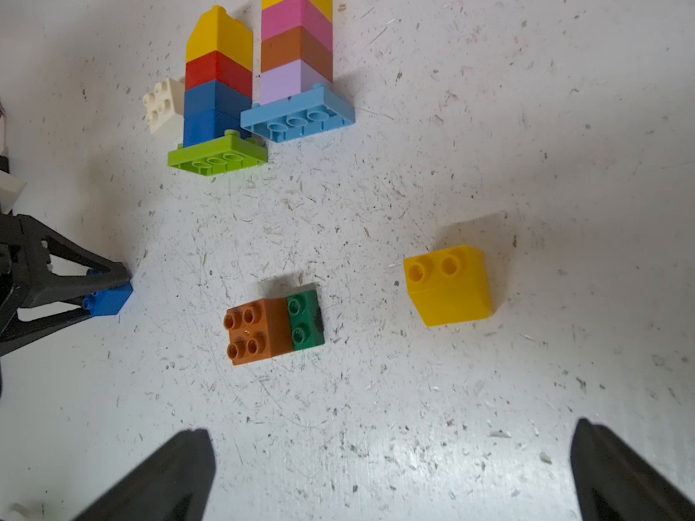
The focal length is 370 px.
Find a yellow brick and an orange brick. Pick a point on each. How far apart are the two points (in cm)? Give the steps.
Yellow brick: at (445, 274), depth ≈ 16.8 cm
Orange brick: at (255, 323), depth ≈ 21.5 cm
Difference across the image ≈ 10.6 cm
Depth difference = 21.5 - 16.8 = 4.7 cm
Total distance = sqrt(difference across the image^2 + depth difference^2) = sqrt(10.6^2 + 4.7^2) = 11.6 cm
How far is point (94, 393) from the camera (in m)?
0.335
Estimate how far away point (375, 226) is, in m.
0.221
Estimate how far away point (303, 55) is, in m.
0.219
